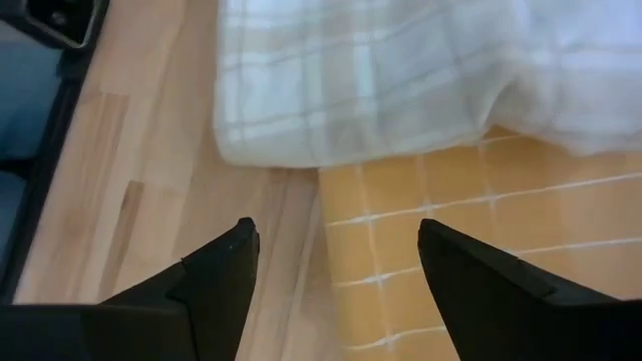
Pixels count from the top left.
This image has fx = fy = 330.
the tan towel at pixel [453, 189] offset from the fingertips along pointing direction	7.1 cm
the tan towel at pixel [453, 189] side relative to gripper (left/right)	right
